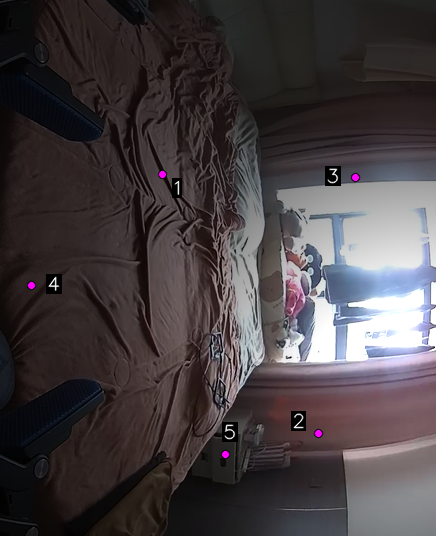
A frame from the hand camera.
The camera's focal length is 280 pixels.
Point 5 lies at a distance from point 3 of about 6.3ft.
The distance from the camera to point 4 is 0.9ft.
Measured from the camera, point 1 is 2.0ft away.
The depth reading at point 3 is 5.7ft.
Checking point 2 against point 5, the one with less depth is point 5.
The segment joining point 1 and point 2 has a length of 6.4ft.
